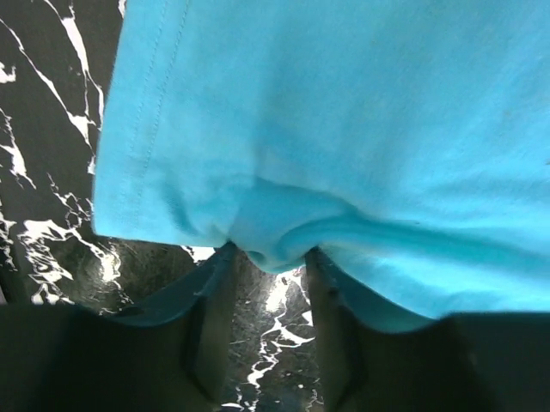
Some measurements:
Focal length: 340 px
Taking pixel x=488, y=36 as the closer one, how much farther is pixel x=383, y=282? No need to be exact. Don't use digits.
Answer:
five centimetres
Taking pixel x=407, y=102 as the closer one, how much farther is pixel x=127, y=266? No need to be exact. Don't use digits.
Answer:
seven centimetres
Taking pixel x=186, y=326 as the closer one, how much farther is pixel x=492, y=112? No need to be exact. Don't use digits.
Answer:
four centimetres
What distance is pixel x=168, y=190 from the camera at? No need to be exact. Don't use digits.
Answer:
fourteen centimetres
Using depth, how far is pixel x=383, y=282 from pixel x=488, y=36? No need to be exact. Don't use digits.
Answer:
ten centimetres
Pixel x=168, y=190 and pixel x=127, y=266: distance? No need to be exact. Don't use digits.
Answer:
seven centimetres
